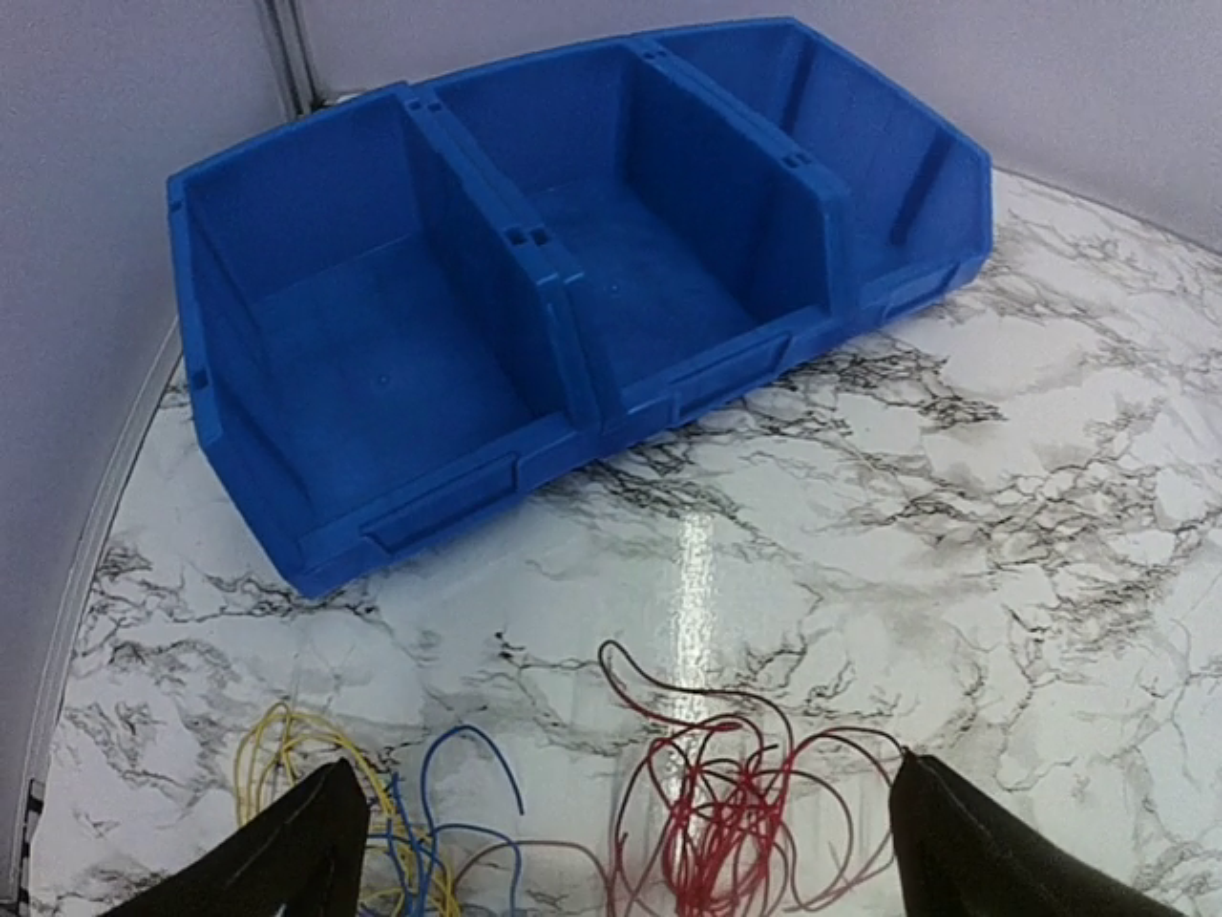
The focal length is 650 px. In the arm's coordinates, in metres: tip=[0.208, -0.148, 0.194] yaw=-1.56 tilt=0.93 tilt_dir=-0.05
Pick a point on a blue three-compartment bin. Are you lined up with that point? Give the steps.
Blue three-compartment bin: at (583, 319)
Going straight down, the gripper lands at: (597, 797)
Offset right in the picture ≈ -0.010 m
Offset up in the picture ≈ 0.179 m
Picture right, in the arm's axes = (cos(yaw), sin(yaw)) = (cos(-1.56), sin(-1.56)) = (0.011, -1.000)
Picture up, in the arm's axes = (-sin(yaw), cos(yaw)) = (1.000, 0.011)
Move = offset right * picture right + offset up * picture up = -0.010 * (0.011, -1.000) + 0.179 * (1.000, 0.011) = (0.179, 0.012) m
Goal = tip + move = (0.208, -0.148) + (0.179, 0.012) = (0.387, -0.136) m
Distance to move = sqrt(0.179^2 + 0.012^2) = 0.179 m
Lined up (within 0.02 m)? 0.179 >= 0.02, so no
